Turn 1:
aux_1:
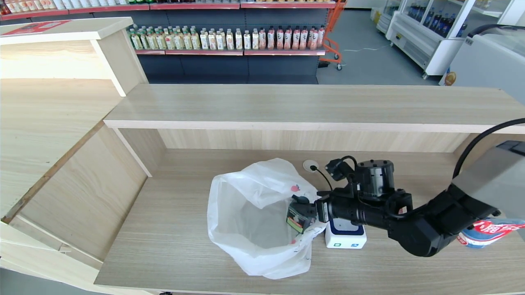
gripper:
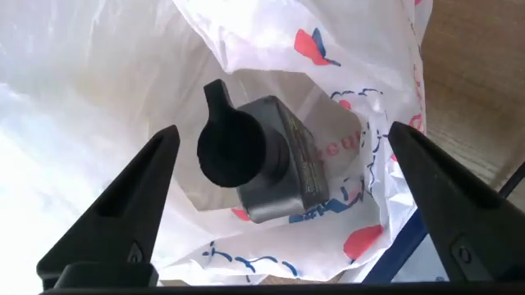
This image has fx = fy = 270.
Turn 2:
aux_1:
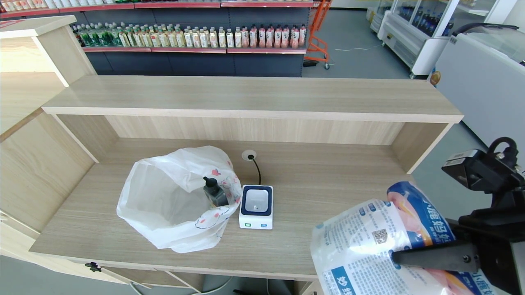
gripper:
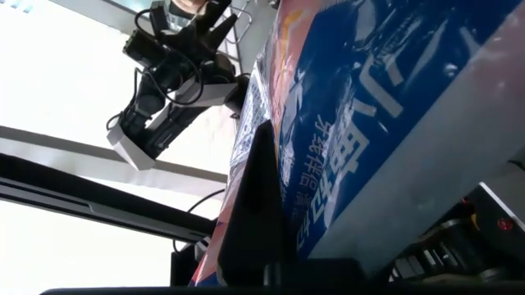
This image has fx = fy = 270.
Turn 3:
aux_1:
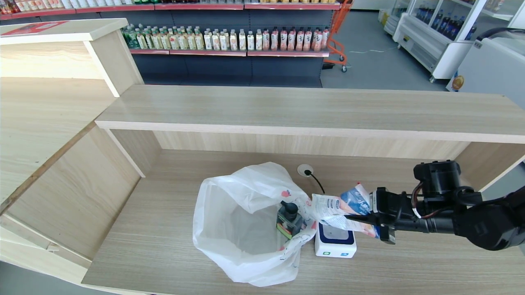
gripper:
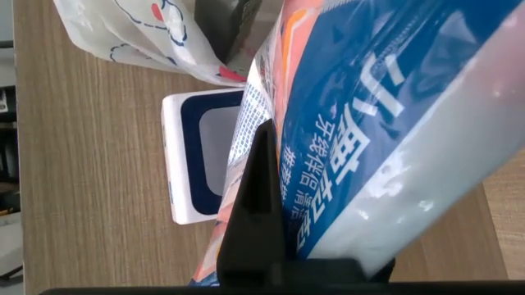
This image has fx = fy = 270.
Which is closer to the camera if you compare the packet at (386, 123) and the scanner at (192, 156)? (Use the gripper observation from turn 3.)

I'd say the packet.

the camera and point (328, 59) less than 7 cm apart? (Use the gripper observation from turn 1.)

no

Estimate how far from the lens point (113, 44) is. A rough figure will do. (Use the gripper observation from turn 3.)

Its depth is about 22 cm.

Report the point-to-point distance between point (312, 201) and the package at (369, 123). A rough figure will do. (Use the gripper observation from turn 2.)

About 3 cm.

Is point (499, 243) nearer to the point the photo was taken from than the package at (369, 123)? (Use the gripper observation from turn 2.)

no

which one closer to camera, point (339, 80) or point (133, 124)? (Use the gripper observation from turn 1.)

It looks like point (339, 80) is nearer.

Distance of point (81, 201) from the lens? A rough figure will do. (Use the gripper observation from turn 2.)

The camera is 27 cm from point (81, 201).

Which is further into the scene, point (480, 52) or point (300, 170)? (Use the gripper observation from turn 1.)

That would be point (480, 52).

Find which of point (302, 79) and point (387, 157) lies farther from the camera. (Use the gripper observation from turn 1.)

Looks like point (302, 79).

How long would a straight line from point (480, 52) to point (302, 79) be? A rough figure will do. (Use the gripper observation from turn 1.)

I get 13 cm.

